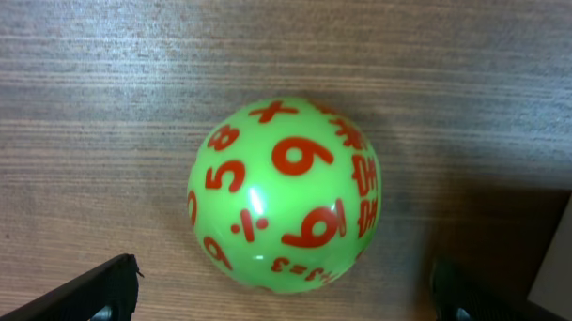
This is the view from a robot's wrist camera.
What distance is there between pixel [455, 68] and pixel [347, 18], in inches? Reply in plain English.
The estimated distance from pixel [347, 18] to pixel [455, 68] is 2.0 inches.
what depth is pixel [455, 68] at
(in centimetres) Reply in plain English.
Seen from the camera, pixel [455, 68] lies at a depth of 12.8 centimetres.
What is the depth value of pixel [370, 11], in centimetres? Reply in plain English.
From where the picture was taken, pixel [370, 11] is about 12.2 centimetres away.
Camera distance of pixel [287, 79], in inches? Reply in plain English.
From where the picture was taken, pixel [287, 79] is about 5.1 inches away.
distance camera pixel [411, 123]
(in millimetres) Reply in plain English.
Looking through the camera, pixel [411, 123] is about 136 millimetres away.
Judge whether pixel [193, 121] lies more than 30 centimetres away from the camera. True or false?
false
